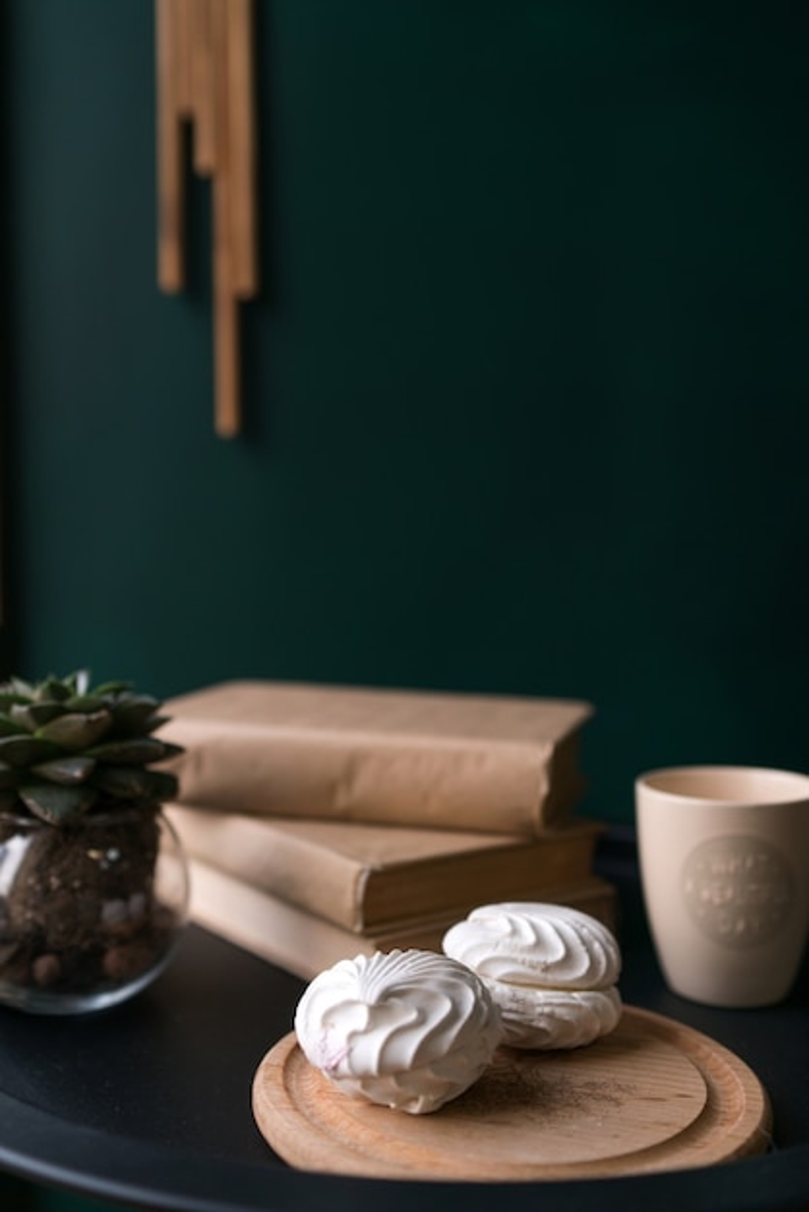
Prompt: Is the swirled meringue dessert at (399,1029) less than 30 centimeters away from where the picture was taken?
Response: no

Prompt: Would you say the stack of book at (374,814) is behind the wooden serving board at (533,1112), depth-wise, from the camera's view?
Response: yes

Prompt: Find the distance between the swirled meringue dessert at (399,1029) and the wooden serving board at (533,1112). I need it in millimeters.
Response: 54

